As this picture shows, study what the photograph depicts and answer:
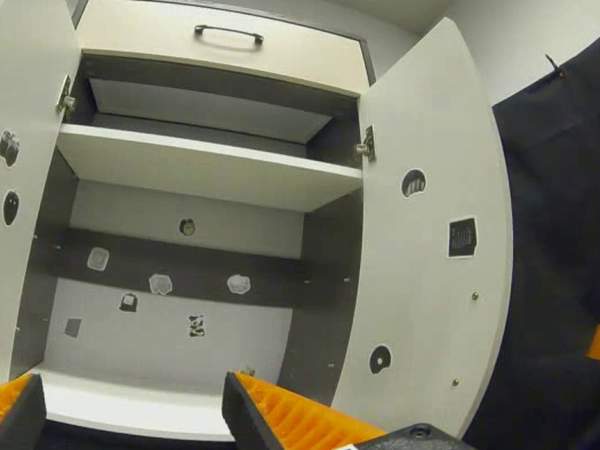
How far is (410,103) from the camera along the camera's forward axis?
0.19 m

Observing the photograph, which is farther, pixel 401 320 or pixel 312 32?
pixel 312 32

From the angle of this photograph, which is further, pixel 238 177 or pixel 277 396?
pixel 238 177

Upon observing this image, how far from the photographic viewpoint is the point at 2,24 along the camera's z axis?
0.08 metres

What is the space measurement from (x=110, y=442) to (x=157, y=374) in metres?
0.10

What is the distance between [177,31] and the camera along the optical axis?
205 mm

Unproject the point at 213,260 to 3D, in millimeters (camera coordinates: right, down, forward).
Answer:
(-73, 35, 307)

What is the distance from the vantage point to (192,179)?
0.852ft

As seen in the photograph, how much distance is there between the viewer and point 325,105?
262mm

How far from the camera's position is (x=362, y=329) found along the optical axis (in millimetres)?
207

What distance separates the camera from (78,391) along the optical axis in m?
0.20

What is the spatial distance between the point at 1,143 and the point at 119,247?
18.5 centimetres

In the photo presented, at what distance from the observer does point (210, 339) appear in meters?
0.30

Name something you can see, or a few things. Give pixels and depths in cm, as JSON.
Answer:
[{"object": "bare shelves", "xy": [205, 170], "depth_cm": 23.8}, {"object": "black handle", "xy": [229, 31], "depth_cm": 21.7}]

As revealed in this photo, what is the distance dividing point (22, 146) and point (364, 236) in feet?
0.66

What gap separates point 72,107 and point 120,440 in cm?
25.9

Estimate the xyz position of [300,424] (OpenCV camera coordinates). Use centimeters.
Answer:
(0.8, 7.2, 10.5)

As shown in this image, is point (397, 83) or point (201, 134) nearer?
point (397, 83)
